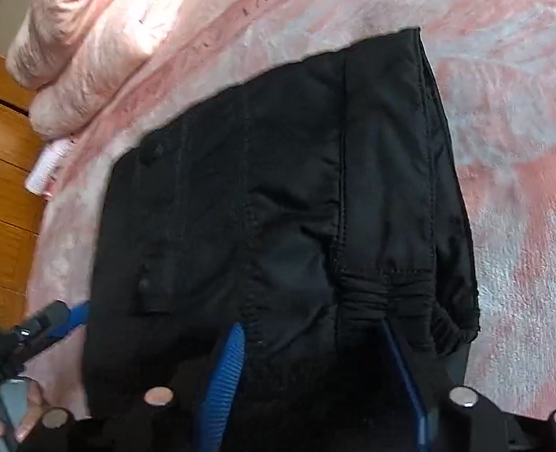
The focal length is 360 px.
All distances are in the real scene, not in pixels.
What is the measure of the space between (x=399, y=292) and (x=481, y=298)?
0.04 metres

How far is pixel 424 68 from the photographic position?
14.3 centimetres

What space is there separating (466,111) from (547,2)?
0.372 feet

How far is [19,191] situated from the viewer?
189.3 centimetres

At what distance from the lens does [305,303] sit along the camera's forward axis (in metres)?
0.13

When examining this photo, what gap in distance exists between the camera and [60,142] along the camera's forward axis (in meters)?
0.98

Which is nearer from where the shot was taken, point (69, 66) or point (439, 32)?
point (439, 32)

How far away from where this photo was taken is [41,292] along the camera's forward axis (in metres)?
0.76

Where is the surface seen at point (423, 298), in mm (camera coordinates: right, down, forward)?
(51, 25, 117)

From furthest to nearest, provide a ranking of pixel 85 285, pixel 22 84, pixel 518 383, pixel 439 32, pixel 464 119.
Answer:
pixel 22 84 > pixel 85 285 > pixel 439 32 > pixel 464 119 > pixel 518 383

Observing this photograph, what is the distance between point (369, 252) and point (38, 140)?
262.4 cm

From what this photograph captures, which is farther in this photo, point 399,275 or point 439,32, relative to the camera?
point 439,32

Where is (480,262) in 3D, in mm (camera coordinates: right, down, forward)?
(86, 15, 137)

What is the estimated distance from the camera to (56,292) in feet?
2.12

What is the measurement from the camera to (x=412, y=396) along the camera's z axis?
0.07m

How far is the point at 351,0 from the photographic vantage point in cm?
28.6

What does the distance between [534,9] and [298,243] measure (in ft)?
0.69

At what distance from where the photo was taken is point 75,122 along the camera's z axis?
86.8 centimetres

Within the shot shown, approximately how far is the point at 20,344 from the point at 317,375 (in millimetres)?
230

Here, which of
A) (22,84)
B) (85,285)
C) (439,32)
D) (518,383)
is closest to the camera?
(518,383)

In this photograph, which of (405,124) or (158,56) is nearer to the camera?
(405,124)

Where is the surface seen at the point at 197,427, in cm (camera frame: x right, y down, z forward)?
(-1.8, 4.2, 6.7)

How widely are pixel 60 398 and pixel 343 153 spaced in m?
0.63
